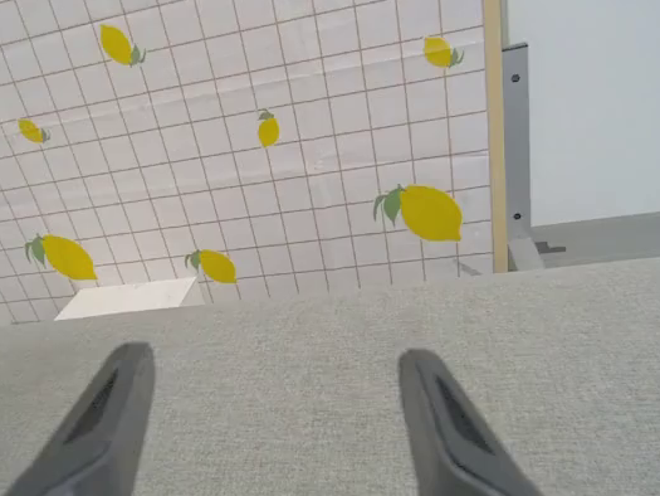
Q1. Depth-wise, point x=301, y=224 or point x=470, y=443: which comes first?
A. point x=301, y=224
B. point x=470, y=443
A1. B

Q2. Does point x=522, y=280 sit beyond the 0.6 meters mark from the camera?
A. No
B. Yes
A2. A

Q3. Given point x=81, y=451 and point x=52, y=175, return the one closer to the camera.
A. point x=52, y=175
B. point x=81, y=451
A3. B

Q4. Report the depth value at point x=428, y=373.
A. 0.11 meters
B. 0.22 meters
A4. A

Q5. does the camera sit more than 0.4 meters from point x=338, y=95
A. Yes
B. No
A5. A

